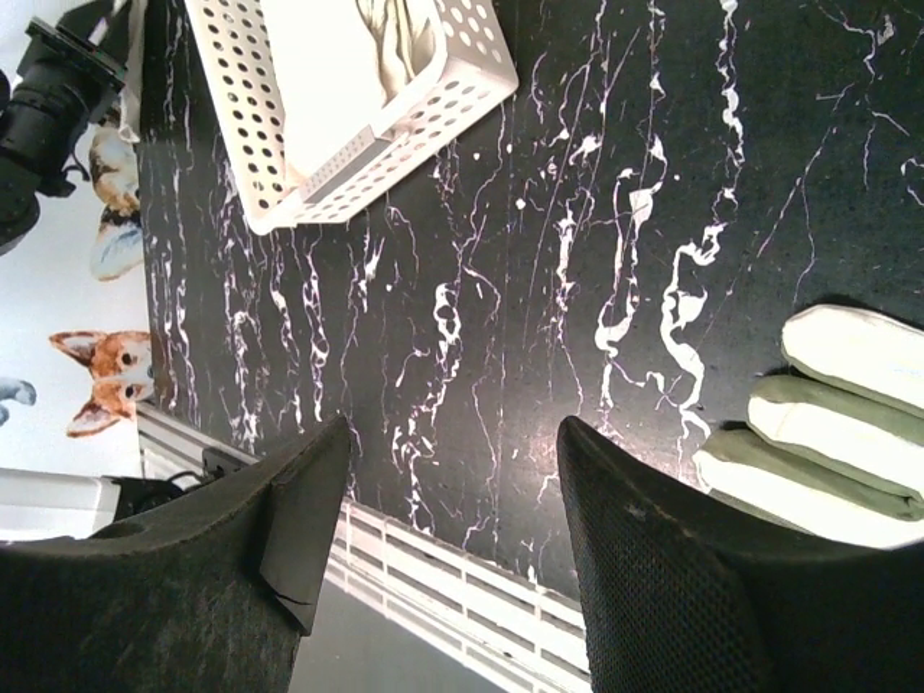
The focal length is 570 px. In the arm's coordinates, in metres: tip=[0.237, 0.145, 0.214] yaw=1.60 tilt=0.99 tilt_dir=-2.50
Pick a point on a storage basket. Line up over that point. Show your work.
Storage basket: at (469, 75)
Going straight down, the gripper lands at: (706, 357)
Gap right in the image ≈ -0.114 m
Gap up in the image ≈ 0.152 m
Image right, in the arm's axes = (cos(yaw), sin(yaw)) = (cos(1.60), sin(1.60)) = (-0.029, 1.000)
Image up, in the arm's axes = (-sin(yaw), cos(yaw)) = (-1.000, -0.029)
Move = gap right * image right + gap up * image up = -0.114 * (-0.029, 1.000) + 0.152 * (-1.000, -0.029) = (-0.149, -0.118) m
Target = tip + move = (0.237, 0.145) + (-0.149, -0.118) = (0.088, 0.027) m
Length of the move = sqrt((-0.149)^2 + (-0.118)^2) = 0.190 m
Lined up already (within 0.02 m)? 0.190 >= 0.02, so no
